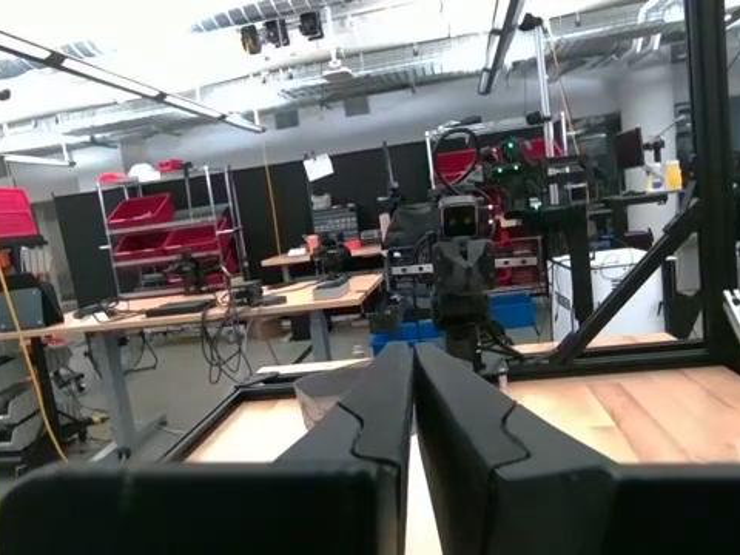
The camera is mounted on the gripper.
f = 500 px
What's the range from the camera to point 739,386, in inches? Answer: 25
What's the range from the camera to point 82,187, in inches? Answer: 187
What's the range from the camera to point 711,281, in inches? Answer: 27
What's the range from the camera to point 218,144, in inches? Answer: 189
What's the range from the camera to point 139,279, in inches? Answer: 177
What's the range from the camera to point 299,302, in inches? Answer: 81
